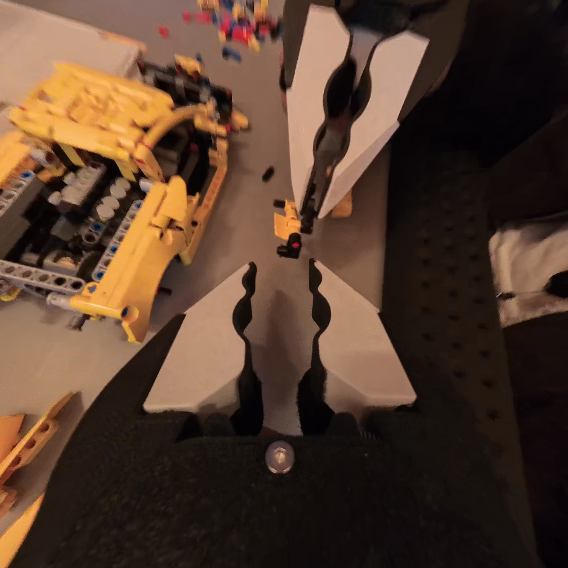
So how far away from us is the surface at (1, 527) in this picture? 4.6 inches
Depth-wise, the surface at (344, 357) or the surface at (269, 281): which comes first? the surface at (344, 357)
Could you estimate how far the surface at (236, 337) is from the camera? 3.3 inches
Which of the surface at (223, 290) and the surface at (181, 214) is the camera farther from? the surface at (181, 214)
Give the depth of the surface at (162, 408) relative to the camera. 2.4 inches
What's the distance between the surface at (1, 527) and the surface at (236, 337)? 6.3 inches
